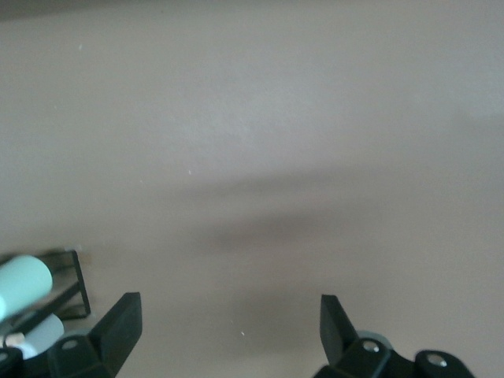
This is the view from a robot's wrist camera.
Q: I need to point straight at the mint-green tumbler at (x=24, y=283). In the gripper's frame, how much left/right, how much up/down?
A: Left: 32.6 cm, down: 11.1 cm.
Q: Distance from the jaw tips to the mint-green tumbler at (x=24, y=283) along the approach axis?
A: 27.4 cm.
